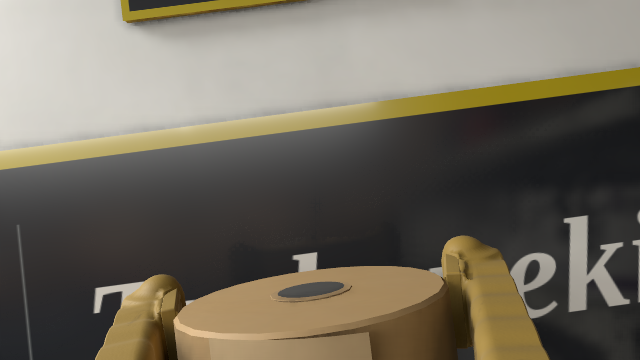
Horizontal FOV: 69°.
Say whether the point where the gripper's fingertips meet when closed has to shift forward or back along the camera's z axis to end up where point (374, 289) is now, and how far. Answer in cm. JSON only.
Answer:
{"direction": "back", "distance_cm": 4.5}

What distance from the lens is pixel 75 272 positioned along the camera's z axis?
33.4cm

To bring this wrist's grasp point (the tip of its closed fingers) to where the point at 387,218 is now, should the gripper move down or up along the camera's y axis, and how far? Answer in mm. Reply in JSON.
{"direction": "up", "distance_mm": 29}

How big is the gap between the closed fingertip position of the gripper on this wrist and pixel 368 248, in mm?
116

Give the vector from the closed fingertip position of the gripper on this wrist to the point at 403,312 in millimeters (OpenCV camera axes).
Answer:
(29, -15, -79)

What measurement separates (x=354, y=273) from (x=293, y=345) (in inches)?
3.54

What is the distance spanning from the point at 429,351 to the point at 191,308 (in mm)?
95

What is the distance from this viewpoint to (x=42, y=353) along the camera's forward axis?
0.33 metres

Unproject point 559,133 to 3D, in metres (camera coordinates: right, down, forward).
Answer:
(0.176, -0.034, 0.342)

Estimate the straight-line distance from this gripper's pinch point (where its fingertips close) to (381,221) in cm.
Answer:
12.3

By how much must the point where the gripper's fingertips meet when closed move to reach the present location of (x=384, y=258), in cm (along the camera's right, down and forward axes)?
(4.9, 0.0, 10.9)

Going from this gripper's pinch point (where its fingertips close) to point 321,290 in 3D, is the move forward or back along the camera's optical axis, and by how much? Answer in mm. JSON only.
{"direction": "back", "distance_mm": 40}

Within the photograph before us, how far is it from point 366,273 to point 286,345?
88mm

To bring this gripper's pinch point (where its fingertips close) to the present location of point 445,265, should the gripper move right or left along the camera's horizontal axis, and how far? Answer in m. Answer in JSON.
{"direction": "right", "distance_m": 0.056}

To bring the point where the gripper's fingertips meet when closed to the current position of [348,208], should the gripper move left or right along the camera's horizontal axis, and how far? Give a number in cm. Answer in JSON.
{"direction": "right", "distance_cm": 2.3}

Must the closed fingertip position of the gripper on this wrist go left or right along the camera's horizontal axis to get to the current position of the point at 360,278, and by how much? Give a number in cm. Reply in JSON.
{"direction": "right", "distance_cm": 2.0}

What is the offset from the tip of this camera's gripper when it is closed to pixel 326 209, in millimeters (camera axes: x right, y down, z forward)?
(7, -35, 111)

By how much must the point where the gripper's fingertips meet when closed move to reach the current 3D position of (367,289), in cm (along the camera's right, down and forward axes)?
(2.1, -1.4, -4.4)

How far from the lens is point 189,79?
0.35 meters

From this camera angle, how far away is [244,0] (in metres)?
0.35
